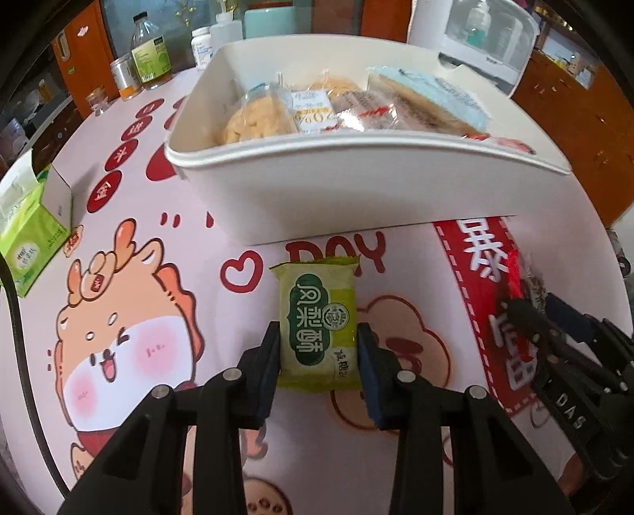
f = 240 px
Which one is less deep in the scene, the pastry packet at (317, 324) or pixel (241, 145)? pixel (241, 145)
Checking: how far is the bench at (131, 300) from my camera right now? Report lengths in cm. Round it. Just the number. 14
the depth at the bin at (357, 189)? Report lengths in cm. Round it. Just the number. 12
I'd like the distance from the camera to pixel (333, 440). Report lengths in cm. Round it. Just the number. 11
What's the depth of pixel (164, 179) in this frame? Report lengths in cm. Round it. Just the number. 19
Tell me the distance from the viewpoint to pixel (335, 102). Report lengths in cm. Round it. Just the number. 19
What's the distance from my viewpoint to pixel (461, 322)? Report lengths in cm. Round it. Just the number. 14
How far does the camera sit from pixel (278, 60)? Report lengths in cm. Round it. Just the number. 21
